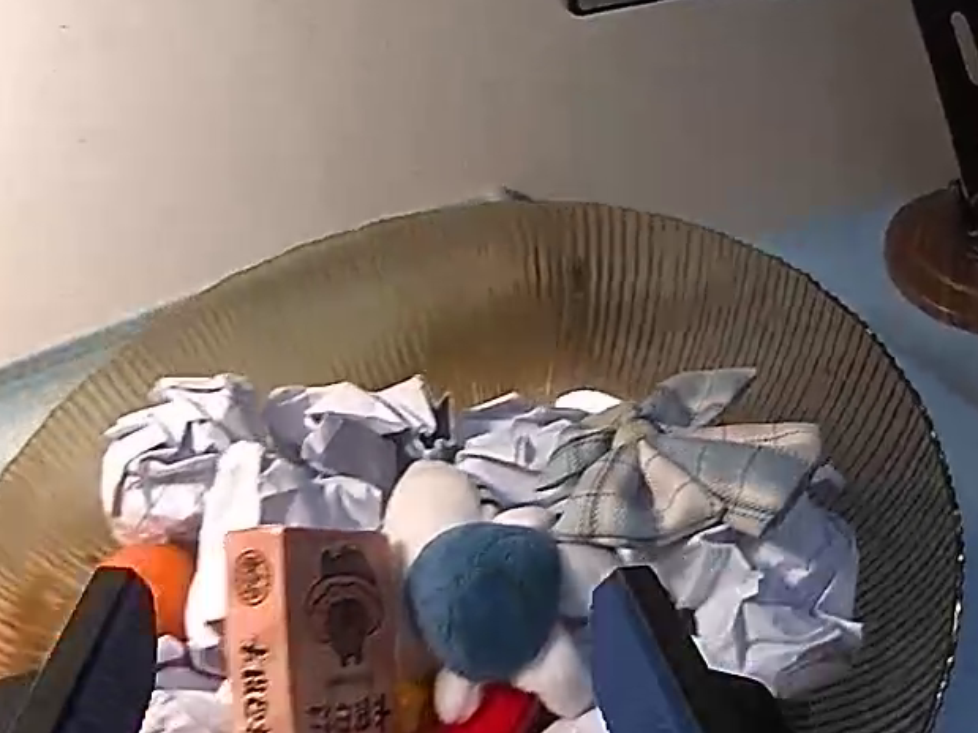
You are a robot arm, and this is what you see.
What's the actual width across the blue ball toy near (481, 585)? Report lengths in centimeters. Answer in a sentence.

From the image, the width of the blue ball toy near (481, 585) is estimated at 3.4 centimeters.

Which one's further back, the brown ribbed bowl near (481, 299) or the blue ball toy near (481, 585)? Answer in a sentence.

Comparing the brown ribbed bowl near (481, 299) with the blue ball toy near (481, 585), the object at greater depth is the brown ribbed bowl.

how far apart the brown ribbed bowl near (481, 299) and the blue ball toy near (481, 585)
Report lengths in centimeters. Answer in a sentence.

The brown ribbed bowl near (481, 299) and the blue ball toy near (481, 585) sit about 14.8 centimeters from each other.

